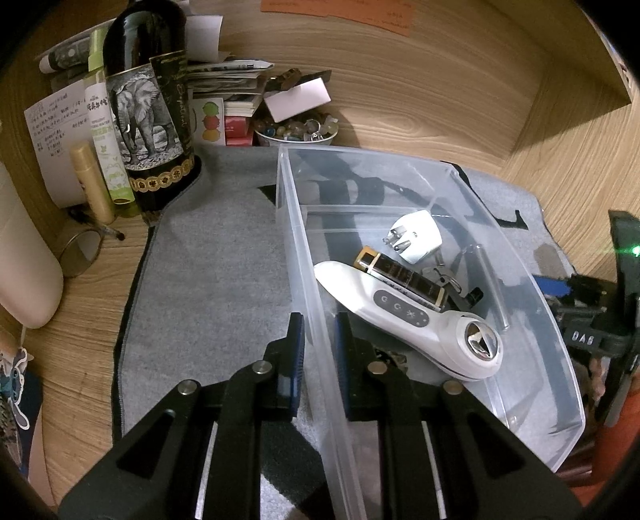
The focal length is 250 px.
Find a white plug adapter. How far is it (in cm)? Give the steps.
Position in the image: (416, 236)
Endpoints: (400, 217), (425, 257)
Size in pixels = √((425 − 400)² + (257 − 217)²) = 47 px
Real size ≈ 3.9 cm
Distance = focal length × real size ÷ size in pixels = 250 × 3.9 ÷ 47 = 20.7 cm
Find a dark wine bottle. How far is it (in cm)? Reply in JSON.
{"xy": [148, 112], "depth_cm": 12.1}
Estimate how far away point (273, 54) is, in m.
0.241
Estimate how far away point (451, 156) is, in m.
0.399
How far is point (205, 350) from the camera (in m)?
0.140
